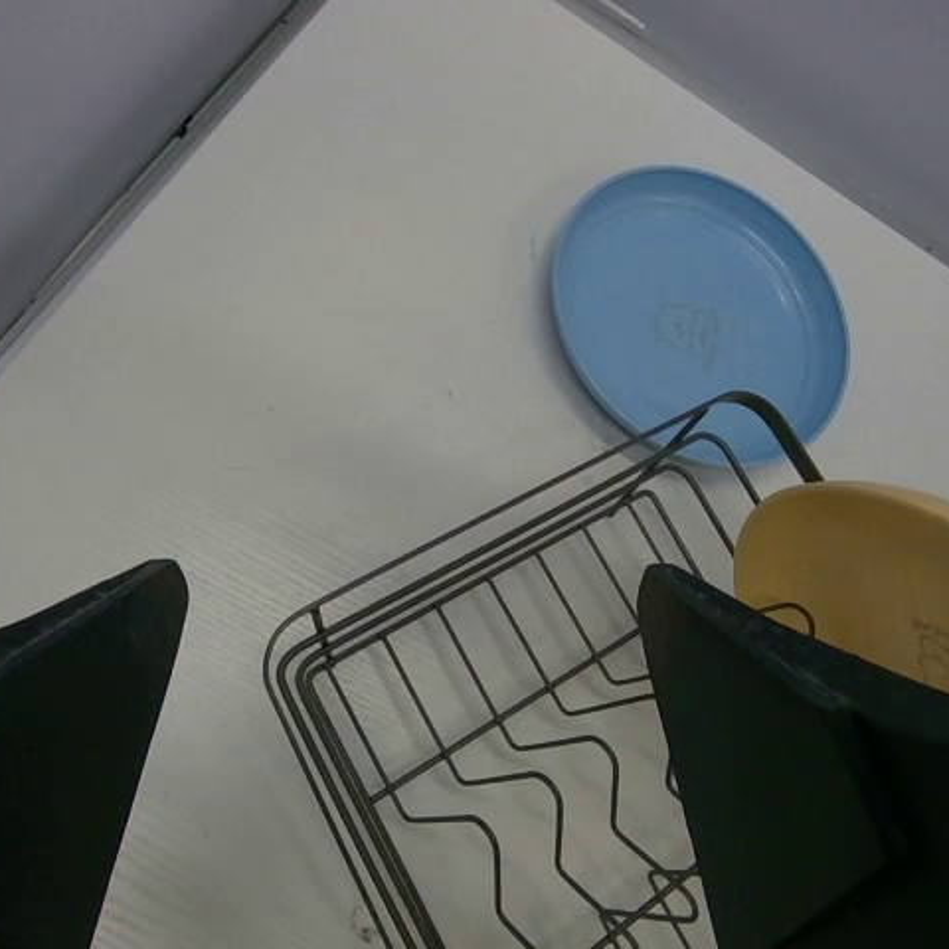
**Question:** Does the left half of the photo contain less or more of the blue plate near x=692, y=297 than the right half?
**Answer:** less

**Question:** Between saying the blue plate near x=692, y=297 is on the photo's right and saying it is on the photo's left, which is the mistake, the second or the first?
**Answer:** the second

